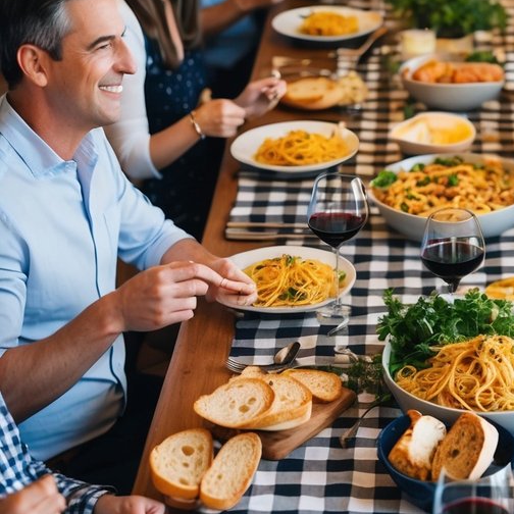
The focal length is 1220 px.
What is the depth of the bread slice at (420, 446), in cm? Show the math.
Edges: (427, 415), (406, 475)
True size ≈ 8.0 cm
Size in the image = sqrt((427 - 406)^2 + (475 - 415)^2) = 64 px
Depth = focal length * true size / size in the image = 1220 * 8.0 / 64 = 152.5 cm
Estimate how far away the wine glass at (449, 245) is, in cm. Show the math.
Edges: (453, 208), (453, 292)
True size ≈ 12.6 cm
Size in the image = 292 - 208 = 84 px
Depth = focal length * true size / size in the image = 1220 * 12.6 / 84 = 183.0 cm
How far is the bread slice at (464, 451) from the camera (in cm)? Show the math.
Edges: (465, 412), (465, 480)
True size ≈ 8.5 cm
Size in the image = 480 - 412 = 68 px
Depth = focal length * true size / size in the image = 1220 * 8.5 / 68 = 152.5 cm
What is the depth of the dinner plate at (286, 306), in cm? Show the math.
Edges: (237, 267), (350, 261)
True size ≈ 20.0 cm
Size in the image = sqrt((350 - 237)^2 + (267 - 261)^2) = 113 px
Depth = focal length * true size / size in the image = 1220 * 20.0 / 113 = 215.9 cm
